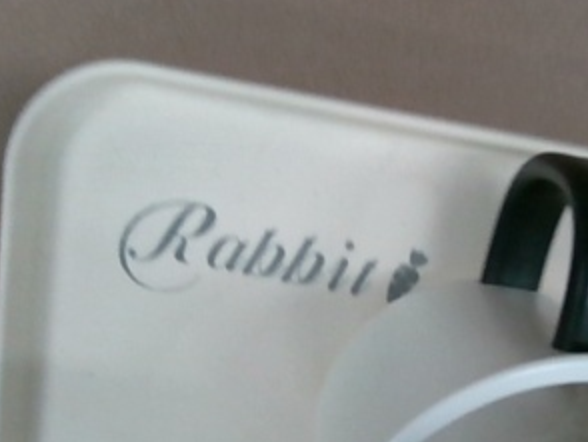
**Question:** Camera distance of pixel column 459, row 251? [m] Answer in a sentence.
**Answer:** From the lens, pixel column 459, row 251 is about 0.209 metres away.

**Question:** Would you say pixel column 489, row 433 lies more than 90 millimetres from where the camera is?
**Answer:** Yes.

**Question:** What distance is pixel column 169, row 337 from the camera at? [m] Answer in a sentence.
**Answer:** Pixel column 169, row 337 appears at a camera distance of 0.226 metres.

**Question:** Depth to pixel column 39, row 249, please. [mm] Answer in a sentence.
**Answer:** The z-distance from the camera to pixel column 39, row 249 is 226 millimetres.

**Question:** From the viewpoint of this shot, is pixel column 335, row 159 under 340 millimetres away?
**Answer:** Yes.

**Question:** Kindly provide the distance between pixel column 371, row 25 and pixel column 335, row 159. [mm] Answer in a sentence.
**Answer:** The segment joining pixel column 371, row 25 and pixel column 335, row 159 has a length of 36 millimetres.

